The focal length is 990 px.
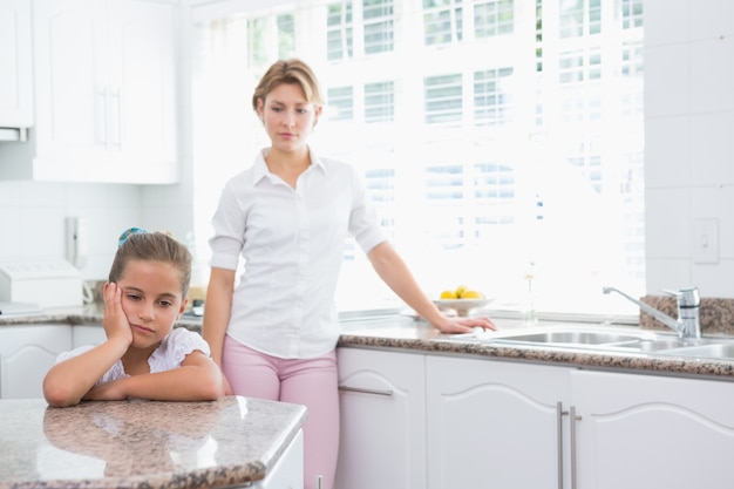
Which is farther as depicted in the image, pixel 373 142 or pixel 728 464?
pixel 373 142

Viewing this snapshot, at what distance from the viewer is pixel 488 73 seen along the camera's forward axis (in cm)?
346

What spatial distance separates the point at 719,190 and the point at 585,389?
781 mm

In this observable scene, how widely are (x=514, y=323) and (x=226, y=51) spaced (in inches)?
71.5

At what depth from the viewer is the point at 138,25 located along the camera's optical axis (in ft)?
13.1

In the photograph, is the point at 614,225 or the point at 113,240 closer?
the point at 614,225

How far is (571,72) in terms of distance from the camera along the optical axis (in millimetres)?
3240

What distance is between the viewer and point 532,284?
3.33 metres

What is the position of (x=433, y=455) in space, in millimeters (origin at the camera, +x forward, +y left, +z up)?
(2713, -182, -580)

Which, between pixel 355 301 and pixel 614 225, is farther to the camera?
pixel 355 301

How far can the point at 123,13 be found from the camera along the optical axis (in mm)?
3908

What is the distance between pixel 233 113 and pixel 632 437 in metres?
2.44

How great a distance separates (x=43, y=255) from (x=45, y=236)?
0.08m

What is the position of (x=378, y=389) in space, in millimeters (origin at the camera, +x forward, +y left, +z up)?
(2822, -32, -416)

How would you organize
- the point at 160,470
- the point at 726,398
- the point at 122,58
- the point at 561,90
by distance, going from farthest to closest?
the point at 122,58 → the point at 561,90 → the point at 726,398 → the point at 160,470

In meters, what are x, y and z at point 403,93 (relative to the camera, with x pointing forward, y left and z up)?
(3.66, -0.14, 0.56)

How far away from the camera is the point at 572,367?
2418 mm

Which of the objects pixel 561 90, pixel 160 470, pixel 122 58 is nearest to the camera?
pixel 160 470

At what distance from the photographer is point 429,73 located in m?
3.60

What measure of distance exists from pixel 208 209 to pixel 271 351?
5.14ft

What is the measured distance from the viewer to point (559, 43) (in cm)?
327

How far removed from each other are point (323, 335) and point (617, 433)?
2.89 ft

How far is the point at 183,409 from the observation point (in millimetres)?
1532
